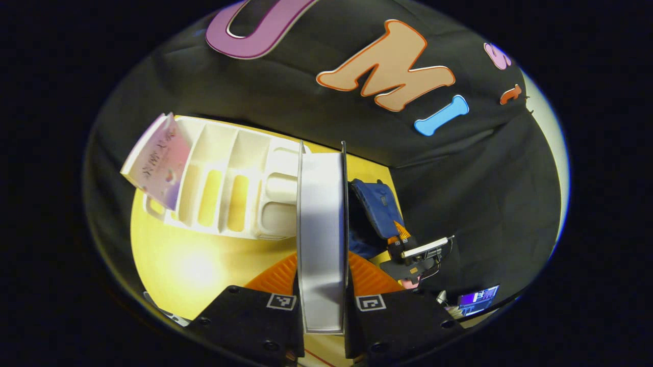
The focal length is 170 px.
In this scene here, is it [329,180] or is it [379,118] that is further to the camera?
[379,118]

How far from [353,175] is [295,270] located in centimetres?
65.6

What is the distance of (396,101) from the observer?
38.7cm

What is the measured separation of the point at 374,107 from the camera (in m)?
0.43

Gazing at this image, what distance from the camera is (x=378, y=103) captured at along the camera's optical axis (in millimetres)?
405

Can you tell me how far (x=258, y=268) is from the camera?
371 millimetres

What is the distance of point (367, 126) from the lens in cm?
52.9

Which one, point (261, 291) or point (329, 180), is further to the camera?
point (329, 180)

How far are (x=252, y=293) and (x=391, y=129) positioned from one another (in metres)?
0.64

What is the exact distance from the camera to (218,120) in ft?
1.32

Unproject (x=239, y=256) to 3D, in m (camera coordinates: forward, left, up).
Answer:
(0.357, 0.238, -0.209)

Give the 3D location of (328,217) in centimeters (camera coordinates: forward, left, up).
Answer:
(11.9, 0.0, -2.5)

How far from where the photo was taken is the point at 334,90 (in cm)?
35.5

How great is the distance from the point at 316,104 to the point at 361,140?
0.921 ft

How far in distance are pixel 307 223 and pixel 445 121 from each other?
669 millimetres

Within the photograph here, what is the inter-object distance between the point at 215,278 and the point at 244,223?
0.681 ft

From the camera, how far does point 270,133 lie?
1.735ft

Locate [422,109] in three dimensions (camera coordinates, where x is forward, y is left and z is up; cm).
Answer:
(42.2, -31.7, 29.6)

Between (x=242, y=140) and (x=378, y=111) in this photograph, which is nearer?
(x=242, y=140)

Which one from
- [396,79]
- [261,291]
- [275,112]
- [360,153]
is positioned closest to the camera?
[261,291]

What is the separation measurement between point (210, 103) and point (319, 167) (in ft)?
1.51

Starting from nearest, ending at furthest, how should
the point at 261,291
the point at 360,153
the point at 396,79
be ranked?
the point at 261,291 < the point at 396,79 < the point at 360,153

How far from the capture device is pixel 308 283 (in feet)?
0.33
